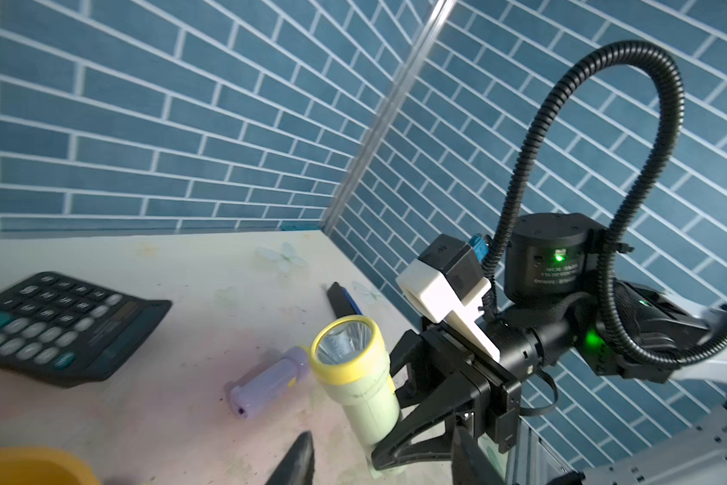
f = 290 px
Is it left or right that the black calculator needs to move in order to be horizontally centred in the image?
Right
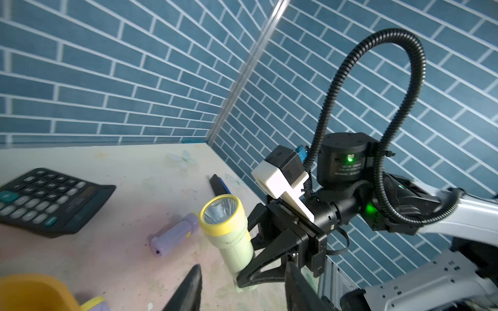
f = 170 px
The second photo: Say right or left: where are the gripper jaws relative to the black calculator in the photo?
Right
